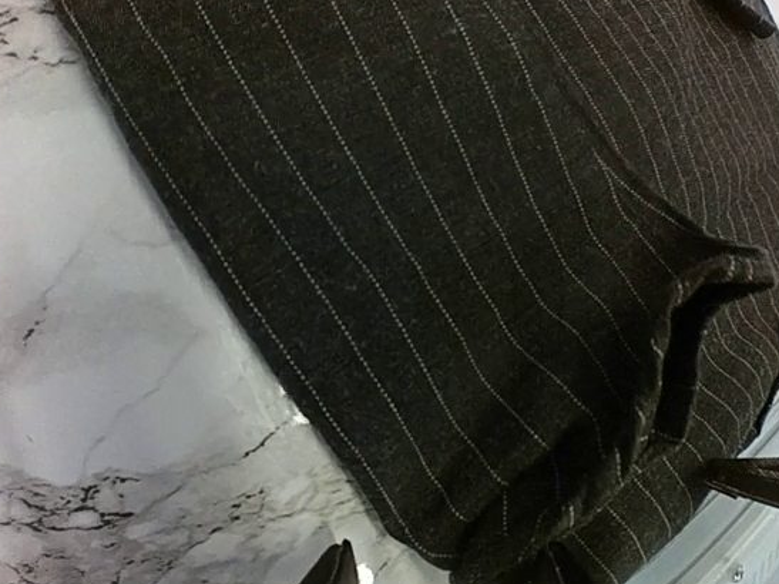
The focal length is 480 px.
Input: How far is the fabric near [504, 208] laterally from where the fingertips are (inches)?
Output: 0.5 inches to the right
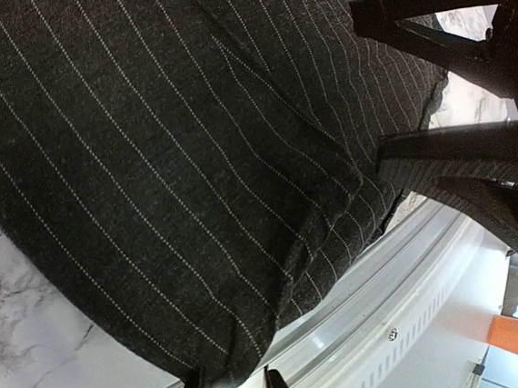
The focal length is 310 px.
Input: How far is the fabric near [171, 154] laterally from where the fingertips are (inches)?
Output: 0.8 inches to the left
